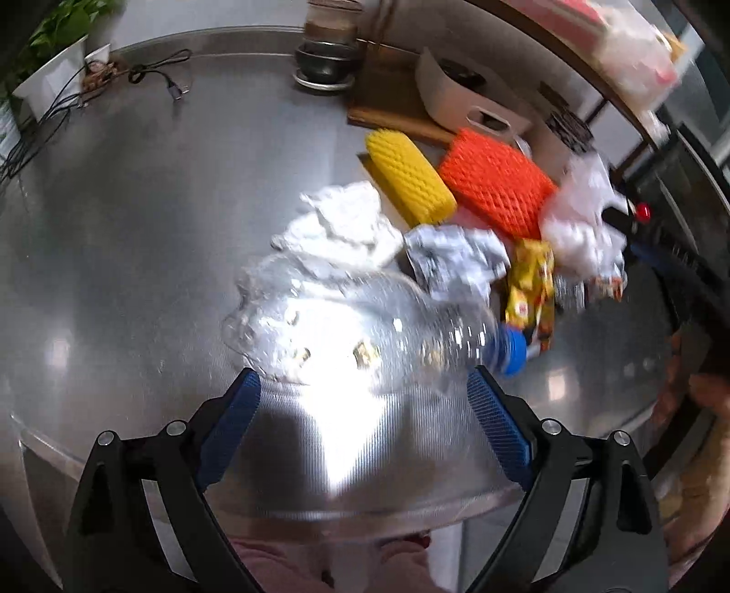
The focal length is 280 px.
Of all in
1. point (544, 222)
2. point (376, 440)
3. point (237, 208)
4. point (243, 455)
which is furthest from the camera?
point (544, 222)

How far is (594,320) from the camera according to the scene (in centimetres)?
24.2

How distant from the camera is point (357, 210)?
0.189 m

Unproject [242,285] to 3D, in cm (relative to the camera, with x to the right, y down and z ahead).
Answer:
(-7.5, -0.5, 16.0)

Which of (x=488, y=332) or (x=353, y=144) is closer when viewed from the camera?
(x=488, y=332)

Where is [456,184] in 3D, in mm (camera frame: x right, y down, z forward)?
(83, -100, 232)

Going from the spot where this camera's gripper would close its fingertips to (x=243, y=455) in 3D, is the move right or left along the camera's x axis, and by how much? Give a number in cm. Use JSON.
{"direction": "left", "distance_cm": 6.5}

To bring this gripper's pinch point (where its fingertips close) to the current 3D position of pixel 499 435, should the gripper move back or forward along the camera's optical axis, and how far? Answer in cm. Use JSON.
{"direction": "back", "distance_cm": 5.4}

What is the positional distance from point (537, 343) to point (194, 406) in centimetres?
24.2

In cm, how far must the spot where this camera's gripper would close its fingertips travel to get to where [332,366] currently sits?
2.0

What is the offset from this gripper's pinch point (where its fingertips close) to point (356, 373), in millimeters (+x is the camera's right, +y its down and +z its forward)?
(-4, 7, 14)

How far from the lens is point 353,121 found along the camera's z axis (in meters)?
0.255

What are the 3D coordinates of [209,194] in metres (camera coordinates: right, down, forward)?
(-0.118, -0.076, 0.180)

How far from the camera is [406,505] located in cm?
13.0

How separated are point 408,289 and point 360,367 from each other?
0.051 m

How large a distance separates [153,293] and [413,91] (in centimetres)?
40.2

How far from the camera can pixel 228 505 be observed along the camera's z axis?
106mm

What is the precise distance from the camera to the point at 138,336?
0.128 metres

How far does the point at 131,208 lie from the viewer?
156 mm

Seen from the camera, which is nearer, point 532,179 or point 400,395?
point 400,395

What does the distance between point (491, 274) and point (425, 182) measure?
89mm

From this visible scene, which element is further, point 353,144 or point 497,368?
point 353,144

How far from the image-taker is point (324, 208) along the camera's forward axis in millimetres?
180

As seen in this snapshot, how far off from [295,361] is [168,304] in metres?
0.090

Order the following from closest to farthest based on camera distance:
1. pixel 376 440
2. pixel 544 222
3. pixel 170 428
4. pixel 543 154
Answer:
pixel 170 428 < pixel 376 440 < pixel 544 222 < pixel 543 154

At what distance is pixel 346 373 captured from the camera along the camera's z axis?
5.65 inches
